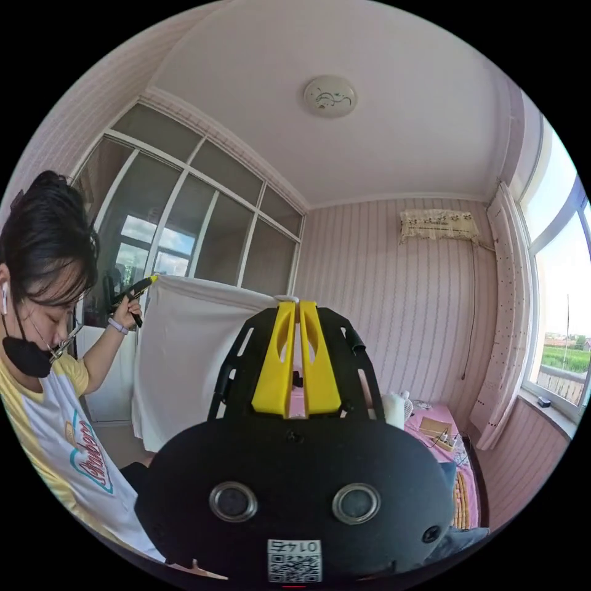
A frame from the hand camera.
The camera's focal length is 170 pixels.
Query: The spot at pixel <299, 257>: less than 4.6 meters from camera? Answer yes or no.
Result: Yes.
Query: Estimate the distance from the camera to the spot at pixel <353, 162>. (in m)
Result: About 1.60 meters.
Query: Does the spot at pixel <428, 396> lie farther from the camera than the spot at pixel <301, 173>? Answer yes or no.
Result: No.
Query: Which is more close to camera, the spot at pixel <399, 340> or the spot at pixel <356, 274>?
Result: The spot at pixel <399, 340>.
Query: Tell me the distance between the camera and the spot at pixel <430, 253>. (in m)
Result: About 1.71 meters.
Query: How much is the distance from the spot at pixel <299, 257> to the spot at pixel <301, 173> (m)?
Result: About 1.29 meters.
